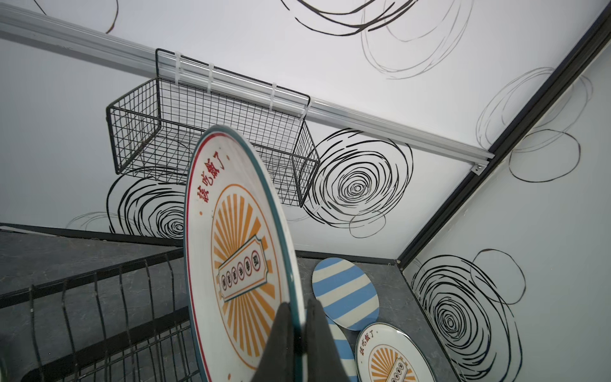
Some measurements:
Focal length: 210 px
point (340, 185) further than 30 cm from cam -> Yep.
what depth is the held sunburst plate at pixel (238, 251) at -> 16.5 cm.
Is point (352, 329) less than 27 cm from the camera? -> Nope.
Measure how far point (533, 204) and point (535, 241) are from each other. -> 7.8 cm.
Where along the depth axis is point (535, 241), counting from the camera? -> 47.3 cm.
